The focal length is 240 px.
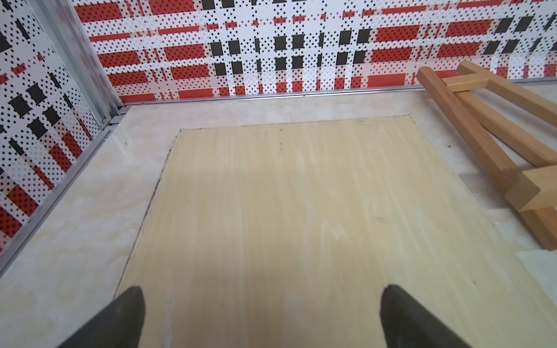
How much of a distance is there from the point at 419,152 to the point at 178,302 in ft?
0.876

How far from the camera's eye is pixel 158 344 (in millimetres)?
164

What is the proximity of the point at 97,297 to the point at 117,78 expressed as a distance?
0.371 m

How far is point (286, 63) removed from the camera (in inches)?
17.04

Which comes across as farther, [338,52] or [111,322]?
[338,52]

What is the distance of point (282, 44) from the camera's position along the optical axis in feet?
1.343

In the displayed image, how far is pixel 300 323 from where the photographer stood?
0.172 m

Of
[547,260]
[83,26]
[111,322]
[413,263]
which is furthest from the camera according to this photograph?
[83,26]

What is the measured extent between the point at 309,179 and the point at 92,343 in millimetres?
211

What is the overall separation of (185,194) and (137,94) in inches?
12.08

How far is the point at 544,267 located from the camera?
0.215m

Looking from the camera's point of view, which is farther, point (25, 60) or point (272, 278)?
point (25, 60)

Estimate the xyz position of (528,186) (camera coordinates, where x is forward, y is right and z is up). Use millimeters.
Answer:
(217, 205, -9)

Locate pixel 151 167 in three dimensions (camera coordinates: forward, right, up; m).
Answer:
(0.303, -0.164, 0.009)

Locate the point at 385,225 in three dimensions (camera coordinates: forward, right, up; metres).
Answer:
(0.219, 0.091, -0.040)

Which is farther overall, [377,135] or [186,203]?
[377,135]

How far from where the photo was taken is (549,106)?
0.319 meters

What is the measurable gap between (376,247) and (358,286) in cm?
3.5

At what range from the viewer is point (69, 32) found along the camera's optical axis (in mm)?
338

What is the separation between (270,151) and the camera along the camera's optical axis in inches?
11.31

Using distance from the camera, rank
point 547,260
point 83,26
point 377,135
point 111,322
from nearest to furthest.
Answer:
point 111,322 < point 547,260 < point 377,135 < point 83,26

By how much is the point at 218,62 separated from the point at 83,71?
220 mm

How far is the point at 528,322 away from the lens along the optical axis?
17.1 cm
